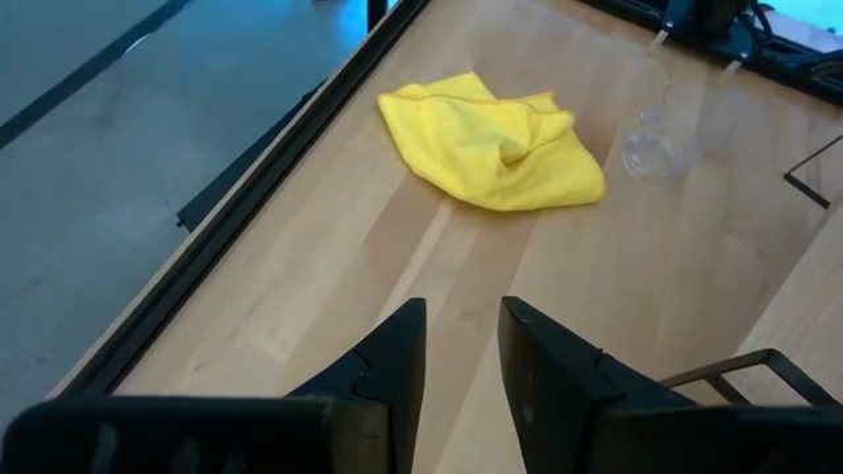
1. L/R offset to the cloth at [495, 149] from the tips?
Best guess: 5.4 cm to the right.
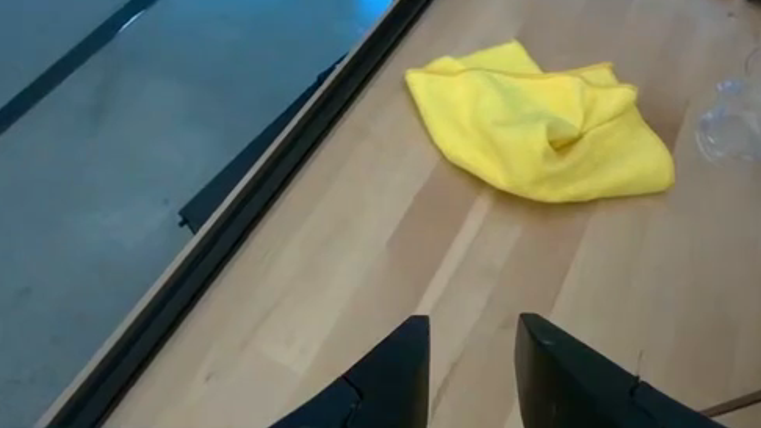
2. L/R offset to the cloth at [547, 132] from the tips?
Best guess: 8.4 cm to the right.
